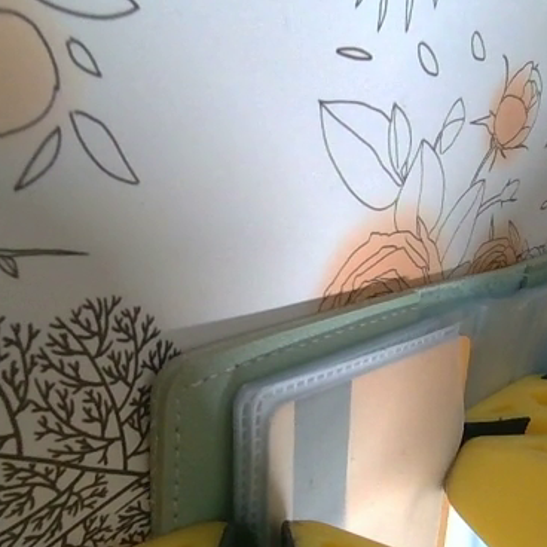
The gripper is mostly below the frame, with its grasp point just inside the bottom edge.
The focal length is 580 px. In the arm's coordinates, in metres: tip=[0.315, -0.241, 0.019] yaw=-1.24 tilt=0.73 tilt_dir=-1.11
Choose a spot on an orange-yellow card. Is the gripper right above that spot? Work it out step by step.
Orange-yellow card: pixel (403, 437)
Spot straight below the gripper: (255, 545)
Error right in the picture ≈ 0.034 m
Error up in the picture ≈ 0.009 m
Picture right, in the arm's axes = (cos(yaw), sin(yaw)) = (cos(-1.24), sin(-1.24)) = (0.325, -0.946)
Picture up, in the arm's axes = (-sin(yaw), cos(yaw)) = (0.946, 0.325)
Move = error right × picture right + error up × picture up = 0.034 × (0.325, -0.946) + 0.009 × (0.946, 0.325) = (0.020, -0.029) m
New position = tip + move = (0.315, -0.241) + (0.020, -0.029) = (0.335, -0.270) m
Length of the move = √(0.020² + (-0.029)²) = 0.035 m
Lined up (within 0.02 m)? 0.035 ≥ 0.02, so no
